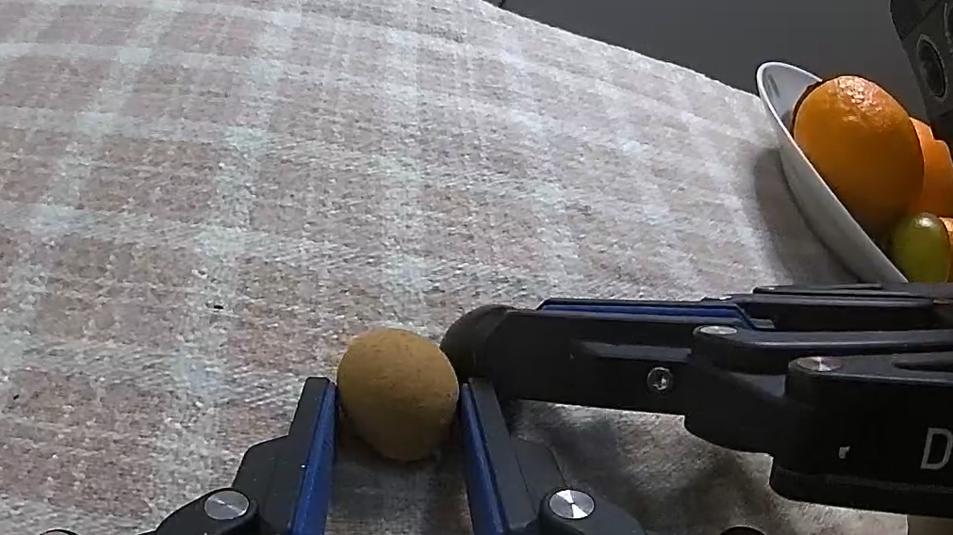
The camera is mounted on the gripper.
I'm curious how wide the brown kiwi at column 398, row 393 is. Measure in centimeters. about 2.5 cm
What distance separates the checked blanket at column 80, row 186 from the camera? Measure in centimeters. about 14.3 cm
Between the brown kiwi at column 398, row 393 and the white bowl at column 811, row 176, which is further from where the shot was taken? the white bowl
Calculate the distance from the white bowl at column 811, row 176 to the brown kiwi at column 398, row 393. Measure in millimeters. about 200 mm
